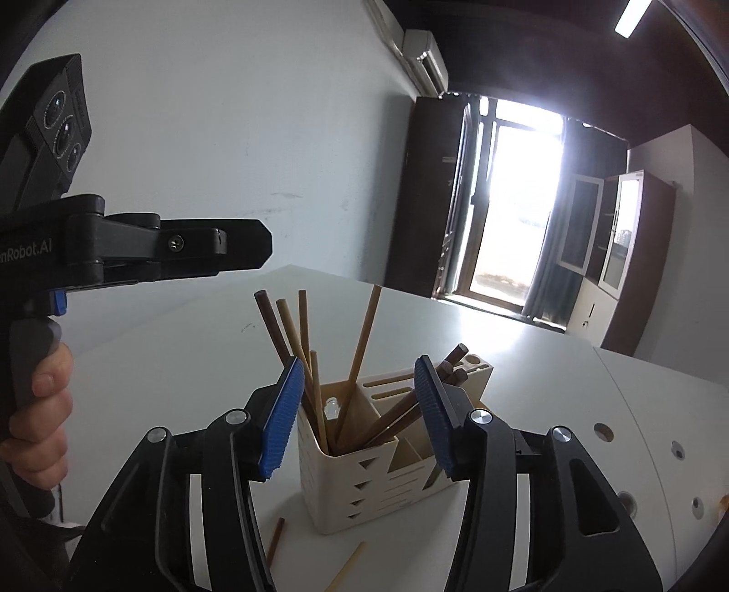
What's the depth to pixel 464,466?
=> Pixel 464,466 appears at a camera distance of 0.07 m.
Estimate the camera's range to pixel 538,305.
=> From the viewpoint of this photo, pixel 538,305 is 2.73 m away.
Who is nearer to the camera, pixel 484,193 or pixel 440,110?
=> Comparing how far pixel 484,193 and pixel 440,110 are from the camera, the nearer is pixel 440,110.
